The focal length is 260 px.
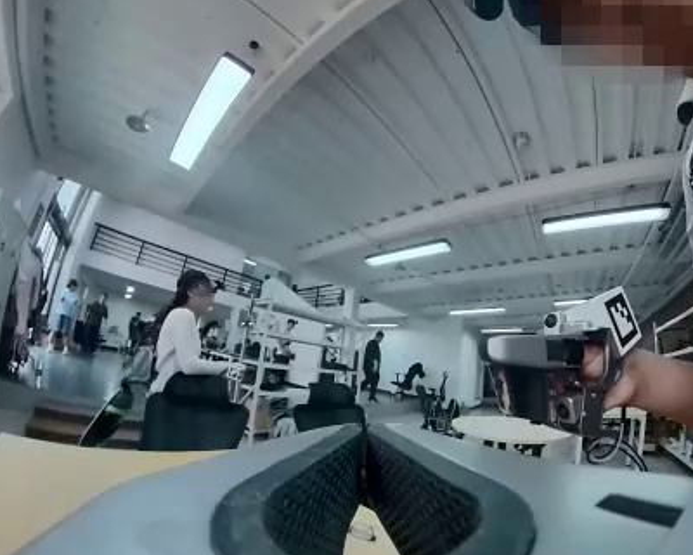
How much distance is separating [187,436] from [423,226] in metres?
2.740

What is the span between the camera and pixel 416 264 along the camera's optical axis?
4230 millimetres

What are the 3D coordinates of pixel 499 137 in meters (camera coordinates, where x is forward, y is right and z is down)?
(1.742, 1.166, -1.105)

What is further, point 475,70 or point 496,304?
point 496,304

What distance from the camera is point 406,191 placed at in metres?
2.595

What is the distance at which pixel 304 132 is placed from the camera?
203.5 centimetres

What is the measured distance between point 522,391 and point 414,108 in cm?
199.8

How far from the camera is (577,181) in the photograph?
5.775ft

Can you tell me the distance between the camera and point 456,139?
6.109ft

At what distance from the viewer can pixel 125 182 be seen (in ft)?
8.408

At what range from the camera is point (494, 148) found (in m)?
1.847

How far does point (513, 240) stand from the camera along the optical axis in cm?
309.3

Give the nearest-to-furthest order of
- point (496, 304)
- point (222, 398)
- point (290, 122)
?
point (222, 398) → point (290, 122) → point (496, 304)

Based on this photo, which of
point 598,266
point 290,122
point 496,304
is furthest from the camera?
point 496,304

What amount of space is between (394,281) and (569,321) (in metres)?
4.419

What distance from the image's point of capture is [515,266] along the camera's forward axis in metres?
3.658

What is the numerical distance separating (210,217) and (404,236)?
2648 millimetres

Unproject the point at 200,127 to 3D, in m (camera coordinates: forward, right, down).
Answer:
(1.561, -0.994, -1.028)

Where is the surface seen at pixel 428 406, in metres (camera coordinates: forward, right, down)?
(2.838, 0.984, 1.548)

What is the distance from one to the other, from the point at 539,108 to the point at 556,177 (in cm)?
77.9

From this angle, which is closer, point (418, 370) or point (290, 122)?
point (290, 122)

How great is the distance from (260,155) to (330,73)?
1.072 meters
